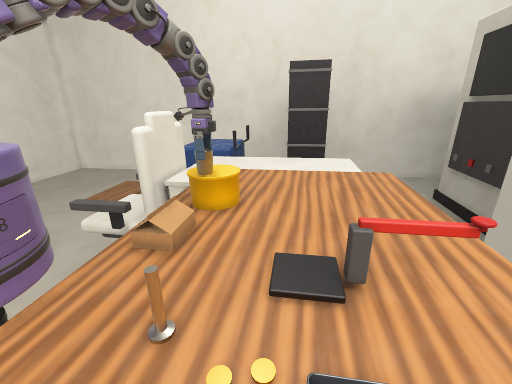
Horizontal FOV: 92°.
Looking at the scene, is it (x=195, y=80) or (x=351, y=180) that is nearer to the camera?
(x=195, y=80)

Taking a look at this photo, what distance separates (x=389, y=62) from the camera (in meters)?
3.632

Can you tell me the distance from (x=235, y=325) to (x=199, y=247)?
11.17 inches

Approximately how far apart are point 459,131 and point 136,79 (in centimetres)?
473.6

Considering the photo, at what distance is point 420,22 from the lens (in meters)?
3.423

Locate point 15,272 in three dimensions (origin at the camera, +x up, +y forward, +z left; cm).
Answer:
(-14.6, 45.2, 43.6)

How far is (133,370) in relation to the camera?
0.367 m

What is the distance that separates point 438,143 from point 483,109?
1680 mm

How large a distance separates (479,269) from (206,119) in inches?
33.12

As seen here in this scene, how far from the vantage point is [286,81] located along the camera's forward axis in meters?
3.935

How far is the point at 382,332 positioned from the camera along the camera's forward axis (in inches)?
16.60

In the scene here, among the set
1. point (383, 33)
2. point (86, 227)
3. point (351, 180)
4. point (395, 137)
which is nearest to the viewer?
point (351, 180)

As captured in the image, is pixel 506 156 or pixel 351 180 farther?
pixel 506 156

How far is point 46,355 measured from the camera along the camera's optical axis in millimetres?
391

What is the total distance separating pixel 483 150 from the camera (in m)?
2.327

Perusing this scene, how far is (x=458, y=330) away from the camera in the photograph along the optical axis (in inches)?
16.66

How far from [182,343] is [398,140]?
440.4cm

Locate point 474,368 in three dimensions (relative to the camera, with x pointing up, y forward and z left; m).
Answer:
(-0.257, 0.362, -0.318)

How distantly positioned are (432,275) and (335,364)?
13.47 inches

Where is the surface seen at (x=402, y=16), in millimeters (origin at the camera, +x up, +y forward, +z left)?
(2419, 3433, -2020)

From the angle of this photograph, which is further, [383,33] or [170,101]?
[170,101]

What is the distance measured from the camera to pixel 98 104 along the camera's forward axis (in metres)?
4.565

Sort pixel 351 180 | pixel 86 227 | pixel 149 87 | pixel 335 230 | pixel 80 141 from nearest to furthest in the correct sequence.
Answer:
pixel 335 230 → pixel 351 180 → pixel 86 227 → pixel 149 87 → pixel 80 141
